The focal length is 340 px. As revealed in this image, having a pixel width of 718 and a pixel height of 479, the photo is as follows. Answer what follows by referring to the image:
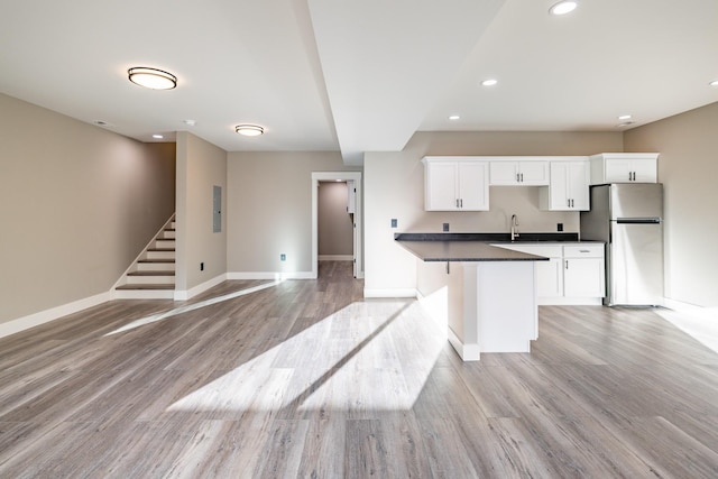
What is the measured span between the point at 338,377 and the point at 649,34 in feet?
11.2

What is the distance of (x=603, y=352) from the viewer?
293 cm

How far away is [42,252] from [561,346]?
569 centimetres

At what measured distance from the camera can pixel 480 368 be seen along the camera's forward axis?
8.67 feet

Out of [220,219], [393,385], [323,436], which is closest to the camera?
[323,436]

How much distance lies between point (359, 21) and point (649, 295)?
16.5 ft

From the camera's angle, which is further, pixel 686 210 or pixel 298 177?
pixel 298 177

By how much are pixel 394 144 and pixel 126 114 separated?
11.3 ft

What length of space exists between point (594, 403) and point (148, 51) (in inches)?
161

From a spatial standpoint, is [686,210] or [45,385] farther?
[686,210]

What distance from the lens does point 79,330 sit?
3615 mm

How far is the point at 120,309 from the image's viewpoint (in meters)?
4.51

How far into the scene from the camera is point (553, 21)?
7.57 feet

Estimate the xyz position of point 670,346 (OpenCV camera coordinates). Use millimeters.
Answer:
(2843, 973, 3062)

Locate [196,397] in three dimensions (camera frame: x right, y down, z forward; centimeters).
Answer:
(-107, 104, 221)

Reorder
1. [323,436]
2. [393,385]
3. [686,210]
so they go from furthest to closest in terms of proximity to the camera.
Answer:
[686,210] → [393,385] → [323,436]

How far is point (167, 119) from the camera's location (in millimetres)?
4426

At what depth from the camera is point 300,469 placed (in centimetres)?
156

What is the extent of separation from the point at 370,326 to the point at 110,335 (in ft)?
8.83

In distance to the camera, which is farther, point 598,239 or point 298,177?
point 298,177

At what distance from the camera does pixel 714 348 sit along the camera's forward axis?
2982 mm

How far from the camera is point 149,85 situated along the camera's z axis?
313 centimetres

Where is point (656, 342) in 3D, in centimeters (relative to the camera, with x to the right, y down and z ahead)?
(281, 97, 316)
